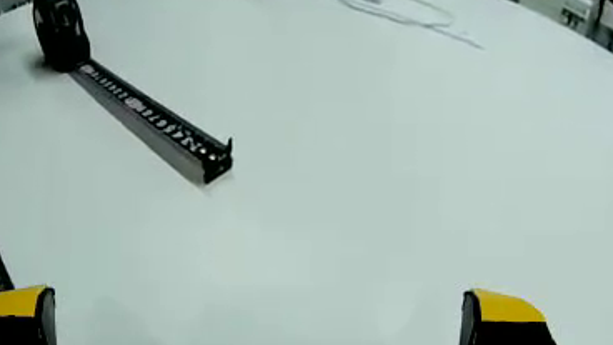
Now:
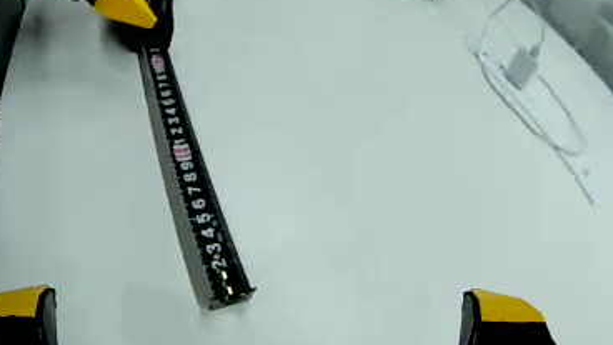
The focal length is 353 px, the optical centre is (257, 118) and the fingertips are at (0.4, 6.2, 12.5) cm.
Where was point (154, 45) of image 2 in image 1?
[78, 60]
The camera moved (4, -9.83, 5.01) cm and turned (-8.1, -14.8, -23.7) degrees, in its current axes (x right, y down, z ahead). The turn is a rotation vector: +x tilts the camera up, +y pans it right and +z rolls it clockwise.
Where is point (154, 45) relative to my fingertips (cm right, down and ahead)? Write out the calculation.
In image 1: (78, 60)
Lens distortion: too large to triangulate
Depth by eye ≈ 30.1 cm
Right of the camera ≈ -9.3 cm
Down from the camera ≈ -6.5 cm
Offset = (right, down, depth) − fingertips = (-9.3, -6.5, 30.1) − (0.4, 6.2, 12.5) = (-9.7, -12.7, 17.6) cm
Would the fingertips close on that exact spot? no
